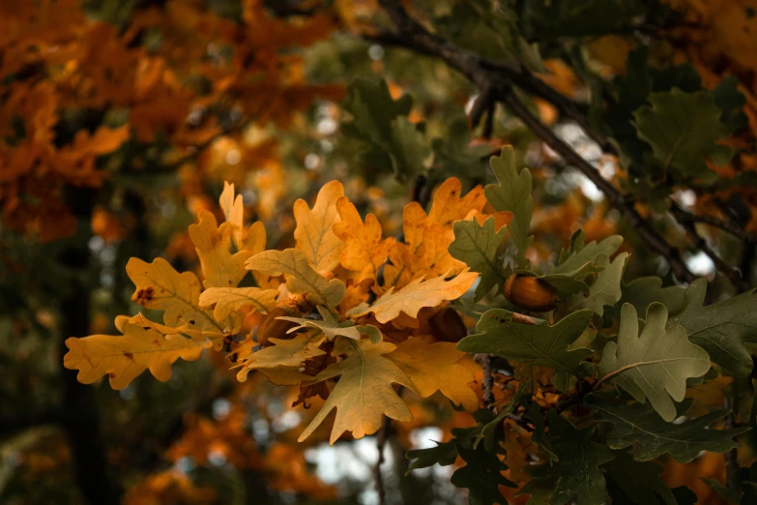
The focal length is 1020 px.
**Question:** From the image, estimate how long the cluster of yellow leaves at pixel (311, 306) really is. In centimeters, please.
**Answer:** 20.2 cm.

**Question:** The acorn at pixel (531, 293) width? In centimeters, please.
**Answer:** 1.6 cm.

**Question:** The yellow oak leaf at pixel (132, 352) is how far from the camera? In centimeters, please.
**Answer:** 50.6 cm.

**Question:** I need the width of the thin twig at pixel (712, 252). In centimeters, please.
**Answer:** 0.5 cm.

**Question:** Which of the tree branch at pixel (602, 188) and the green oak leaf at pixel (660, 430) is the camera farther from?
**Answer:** The tree branch.

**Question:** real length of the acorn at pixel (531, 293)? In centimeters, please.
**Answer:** 2.7 cm.

